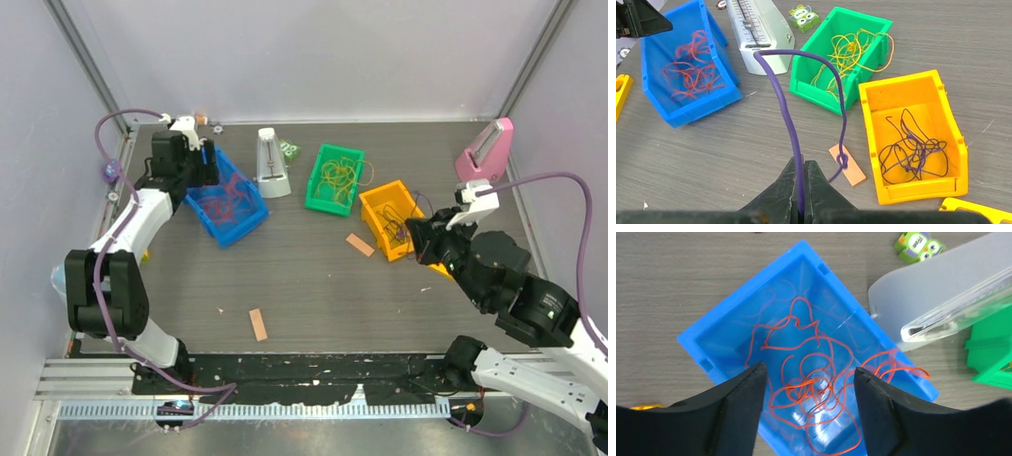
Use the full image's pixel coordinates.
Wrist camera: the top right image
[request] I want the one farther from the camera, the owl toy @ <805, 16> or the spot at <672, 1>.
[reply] Looks like the spot at <672, 1>.
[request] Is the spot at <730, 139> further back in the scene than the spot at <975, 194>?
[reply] yes
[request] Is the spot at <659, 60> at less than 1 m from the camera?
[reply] yes
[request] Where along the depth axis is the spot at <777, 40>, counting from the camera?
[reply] Maybe 0.573 m.
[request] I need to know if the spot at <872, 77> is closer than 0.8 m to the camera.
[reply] yes
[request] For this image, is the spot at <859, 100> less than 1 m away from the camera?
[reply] yes
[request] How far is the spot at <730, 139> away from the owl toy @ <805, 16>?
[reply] Around 0.320 m.
